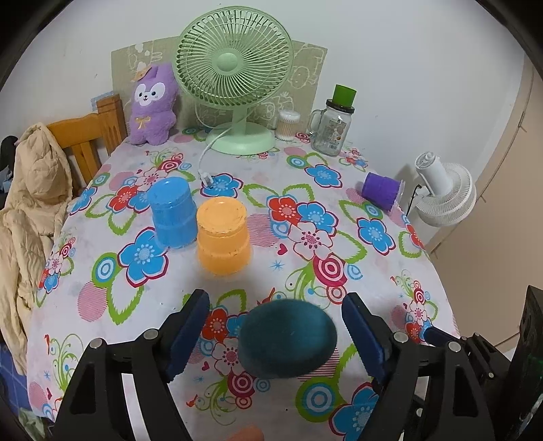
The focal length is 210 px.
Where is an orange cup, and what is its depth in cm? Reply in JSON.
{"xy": [221, 218], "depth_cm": 20.6}
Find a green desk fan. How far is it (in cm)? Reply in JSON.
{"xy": [242, 61], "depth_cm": 25.0}
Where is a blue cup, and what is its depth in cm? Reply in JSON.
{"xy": [170, 199], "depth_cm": 21.2}
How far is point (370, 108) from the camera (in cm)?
52.5
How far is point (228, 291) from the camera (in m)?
0.241
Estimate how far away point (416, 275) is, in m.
0.298
